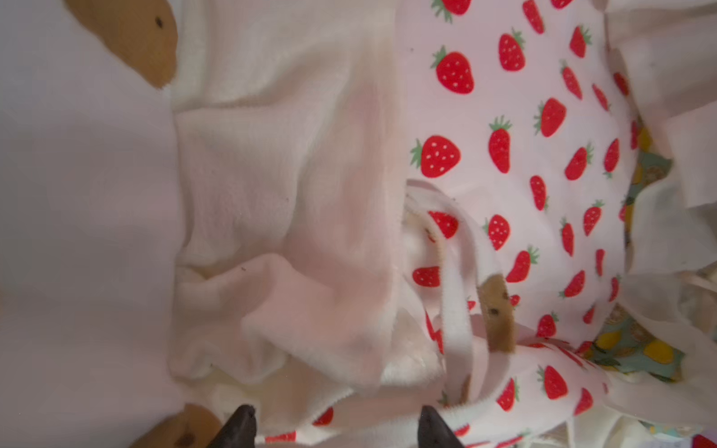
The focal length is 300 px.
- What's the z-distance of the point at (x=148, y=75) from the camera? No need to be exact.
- 0.09 m
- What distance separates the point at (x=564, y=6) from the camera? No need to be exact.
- 0.18 m
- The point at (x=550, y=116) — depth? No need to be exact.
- 0.17 m
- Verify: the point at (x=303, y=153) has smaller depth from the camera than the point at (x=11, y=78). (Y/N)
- N
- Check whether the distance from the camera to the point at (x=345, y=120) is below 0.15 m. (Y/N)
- Y
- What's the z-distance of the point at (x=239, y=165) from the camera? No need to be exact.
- 0.11 m
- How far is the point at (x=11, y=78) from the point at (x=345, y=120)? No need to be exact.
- 0.09 m
